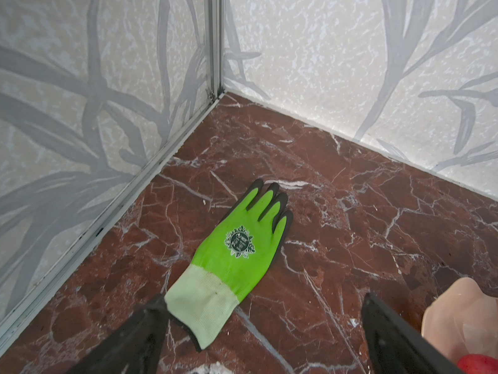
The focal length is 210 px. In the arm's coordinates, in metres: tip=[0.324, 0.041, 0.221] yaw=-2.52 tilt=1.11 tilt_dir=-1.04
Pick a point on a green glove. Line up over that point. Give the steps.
Green glove: at (226, 269)
Going straight down, the gripper lands at: (231, 337)
Offset right in the picture ~ -0.013 m
Offset up in the picture ~ 0.073 m
Picture right, in the arm's axes = (cos(yaw), sin(yaw)) = (cos(-2.52), sin(-2.52)) = (-0.813, -0.582)
Picture up, in the arm's axes = (-sin(yaw), cos(yaw)) = (0.582, -0.813)
Move = offset right * picture right + offset up * picture up = -0.013 * (-0.813, -0.582) + 0.073 * (0.582, -0.813) = (0.053, -0.052) m
Goal = tip + move = (0.324, 0.041) + (0.053, -0.052) = (0.377, -0.011) m
Distance to move = sqrt(0.053**2 + (-0.052)**2) = 0.074 m
Lined up before the move (within 0.02 m)? 0.074 >= 0.02, so no
